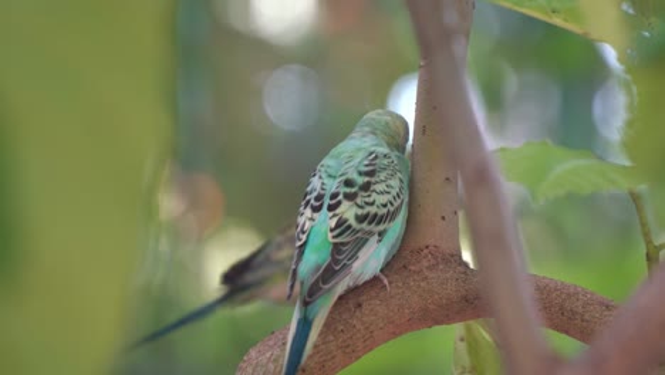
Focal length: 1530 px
Q1. Which is closer to where the photo was taken from, the budgerigar near (x=245, y=281) or the green leaf near (x=563, y=171)?
A1. green leaf

Q2. what's the real distance the budgerigar near (x=245, y=281) to the green leaf near (x=563, y=171)
Report lengths in centimeters. Number only.
A2. 28.8

